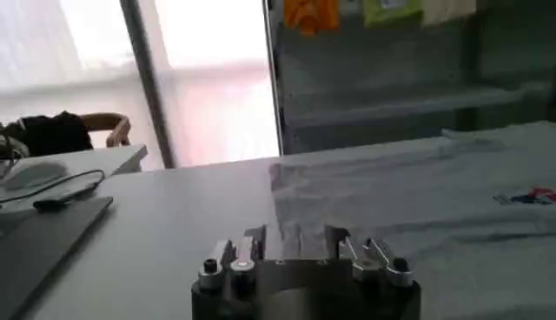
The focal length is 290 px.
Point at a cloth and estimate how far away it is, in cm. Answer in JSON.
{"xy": [311, 16], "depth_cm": 92.5}
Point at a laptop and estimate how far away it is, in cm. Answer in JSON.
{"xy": [41, 238], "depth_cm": 33.6}
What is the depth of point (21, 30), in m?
1.495
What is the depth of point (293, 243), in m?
0.298
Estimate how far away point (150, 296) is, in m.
0.253
